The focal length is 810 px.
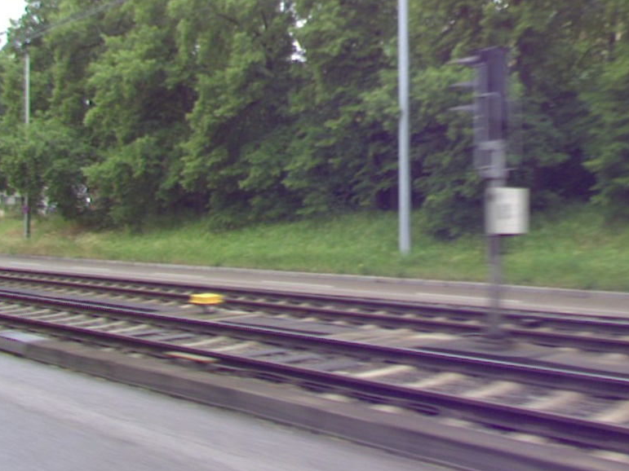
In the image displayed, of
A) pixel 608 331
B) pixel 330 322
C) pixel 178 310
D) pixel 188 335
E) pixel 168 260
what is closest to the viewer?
pixel 608 331

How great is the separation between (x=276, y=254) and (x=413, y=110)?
279 inches

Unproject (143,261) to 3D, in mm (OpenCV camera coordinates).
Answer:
(-7020, 1035, 35651)

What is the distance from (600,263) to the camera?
19.9 meters

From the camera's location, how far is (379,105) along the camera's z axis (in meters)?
26.3

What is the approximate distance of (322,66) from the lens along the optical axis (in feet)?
102

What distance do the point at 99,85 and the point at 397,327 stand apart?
3172 cm

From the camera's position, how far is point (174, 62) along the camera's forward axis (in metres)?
44.5

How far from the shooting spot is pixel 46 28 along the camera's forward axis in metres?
52.1

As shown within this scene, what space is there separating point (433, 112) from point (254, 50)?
1243 cm

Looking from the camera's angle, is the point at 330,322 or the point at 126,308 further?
the point at 126,308

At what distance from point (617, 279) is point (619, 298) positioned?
82cm

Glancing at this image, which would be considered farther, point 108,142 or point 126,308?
point 108,142

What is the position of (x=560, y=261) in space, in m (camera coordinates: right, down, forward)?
(6.40, 0.66, 20.56)

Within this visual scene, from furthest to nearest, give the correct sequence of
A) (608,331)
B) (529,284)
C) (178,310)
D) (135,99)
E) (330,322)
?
1. (135,99)
2. (529,284)
3. (178,310)
4. (330,322)
5. (608,331)

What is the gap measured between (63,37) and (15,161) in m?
6.80

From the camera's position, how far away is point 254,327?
11757mm

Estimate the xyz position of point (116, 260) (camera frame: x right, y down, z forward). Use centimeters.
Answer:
(-846, 101, 3731)

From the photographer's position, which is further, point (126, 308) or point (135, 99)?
point (135, 99)

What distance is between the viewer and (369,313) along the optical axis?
13818 mm

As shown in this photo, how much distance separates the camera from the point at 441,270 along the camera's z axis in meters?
23.0

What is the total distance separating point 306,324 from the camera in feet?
38.2

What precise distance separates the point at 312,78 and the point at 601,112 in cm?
1650
